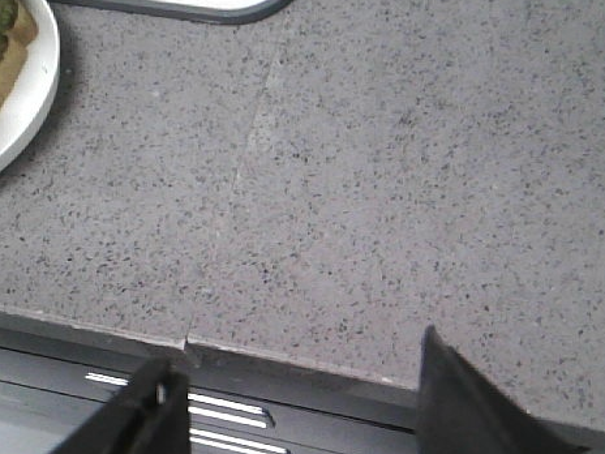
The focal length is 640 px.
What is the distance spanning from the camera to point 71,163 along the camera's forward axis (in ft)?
1.163

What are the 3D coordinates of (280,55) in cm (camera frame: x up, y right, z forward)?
(10.2, -1.3, 38.0)

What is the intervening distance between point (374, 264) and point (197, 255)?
0.089m

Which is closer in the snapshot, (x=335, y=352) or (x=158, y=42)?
(x=335, y=352)

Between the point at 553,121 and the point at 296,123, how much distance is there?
0.138 meters

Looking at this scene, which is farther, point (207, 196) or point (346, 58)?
point (346, 58)

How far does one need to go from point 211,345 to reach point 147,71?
17.4 cm

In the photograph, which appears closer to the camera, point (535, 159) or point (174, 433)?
point (174, 433)

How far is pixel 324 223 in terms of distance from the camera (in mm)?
329

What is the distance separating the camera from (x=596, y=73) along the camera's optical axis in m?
0.362

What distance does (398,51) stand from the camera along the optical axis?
0.377 meters

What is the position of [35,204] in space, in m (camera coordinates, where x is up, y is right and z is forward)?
(0.012, -0.144, 0.344)

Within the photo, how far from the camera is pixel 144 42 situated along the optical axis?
1.283ft

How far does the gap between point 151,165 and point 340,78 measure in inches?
4.66

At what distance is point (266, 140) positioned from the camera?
354mm

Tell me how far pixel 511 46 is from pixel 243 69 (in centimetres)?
15.6

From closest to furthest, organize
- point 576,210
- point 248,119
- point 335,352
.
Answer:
point 335,352, point 576,210, point 248,119

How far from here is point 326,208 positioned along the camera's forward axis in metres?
0.333

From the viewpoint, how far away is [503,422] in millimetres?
86

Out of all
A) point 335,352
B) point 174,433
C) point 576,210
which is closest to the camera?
point 174,433

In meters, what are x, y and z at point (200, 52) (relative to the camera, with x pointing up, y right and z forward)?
(0.105, -0.062, 0.385)

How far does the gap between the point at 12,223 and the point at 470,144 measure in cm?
24.7

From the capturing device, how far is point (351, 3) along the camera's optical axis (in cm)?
39.6
